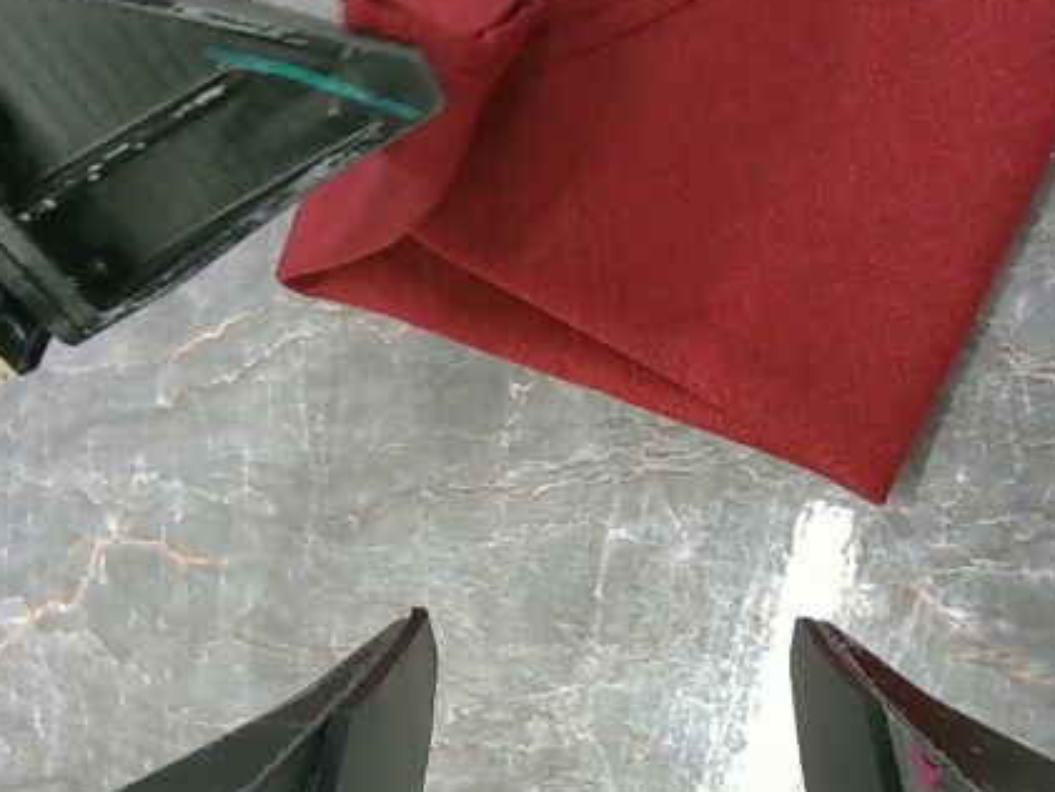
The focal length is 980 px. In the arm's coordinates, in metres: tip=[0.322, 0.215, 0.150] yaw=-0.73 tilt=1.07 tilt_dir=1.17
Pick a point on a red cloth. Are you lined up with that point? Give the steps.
Red cloth: at (720, 184)
Spot straight below the gripper: (872, 630)
Gap right in the image ≈ -0.037 m
Gap up in the image ≈ 0.131 m
Image right, in the arm's axes = (cos(yaw), sin(yaw)) = (cos(-0.73), sin(-0.73)) = (0.745, -0.667)
Image up, in the arm's axes = (-sin(yaw), cos(yaw)) = (0.667, 0.745)
Move = gap right · image right + gap up · image up = -0.037 · (0.745, -0.667) + 0.131 · (0.667, 0.745) = (0.060, 0.122) m
New position = tip + move = (0.322, 0.215) + (0.060, 0.122) = (0.382, 0.337) m
Length of the move = √(0.060² + 0.122²) = 0.136 m
Lined up (within 0.02 m)? 0.136 ≥ 0.02, so no
